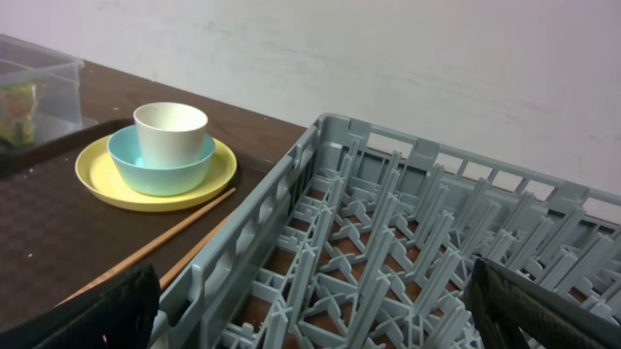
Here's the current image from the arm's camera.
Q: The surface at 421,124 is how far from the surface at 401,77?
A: About 9 cm
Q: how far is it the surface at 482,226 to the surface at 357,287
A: About 18 cm
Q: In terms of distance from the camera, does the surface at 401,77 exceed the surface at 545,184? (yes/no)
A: Yes
